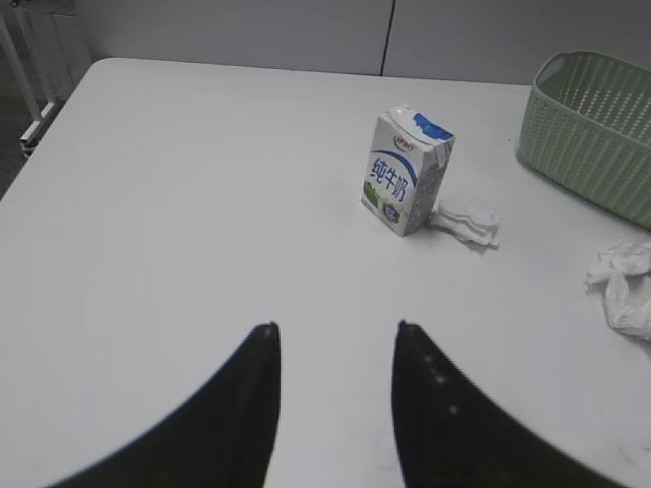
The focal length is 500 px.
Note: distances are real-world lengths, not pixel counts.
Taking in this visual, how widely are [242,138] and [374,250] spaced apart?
21.9 cm

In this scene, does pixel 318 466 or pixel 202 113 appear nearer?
pixel 318 466

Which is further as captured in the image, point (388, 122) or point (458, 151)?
point (458, 151)

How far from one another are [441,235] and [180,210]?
260mm

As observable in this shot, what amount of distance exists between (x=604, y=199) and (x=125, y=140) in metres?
0.522

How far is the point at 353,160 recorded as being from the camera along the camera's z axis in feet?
1.875

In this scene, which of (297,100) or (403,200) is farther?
(297,100)

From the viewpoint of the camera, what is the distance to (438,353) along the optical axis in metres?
0.101

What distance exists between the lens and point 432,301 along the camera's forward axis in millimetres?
439

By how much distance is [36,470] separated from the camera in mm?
317

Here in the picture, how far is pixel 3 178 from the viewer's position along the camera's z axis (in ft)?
4.860

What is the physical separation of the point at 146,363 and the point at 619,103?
58.1 centimetres

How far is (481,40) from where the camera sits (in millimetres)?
673

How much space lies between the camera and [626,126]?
60.1 centimetres

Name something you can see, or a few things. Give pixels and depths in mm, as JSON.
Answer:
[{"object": "carton", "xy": [404, 173], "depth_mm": 446}, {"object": "basket", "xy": [595, 132], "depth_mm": 491}]

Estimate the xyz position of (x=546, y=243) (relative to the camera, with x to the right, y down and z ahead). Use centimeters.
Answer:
(21.8, 1.4, 50.2)

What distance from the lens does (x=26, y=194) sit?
0.488 metres

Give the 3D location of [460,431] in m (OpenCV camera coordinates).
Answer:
(0.019, 0.030, 0.074)
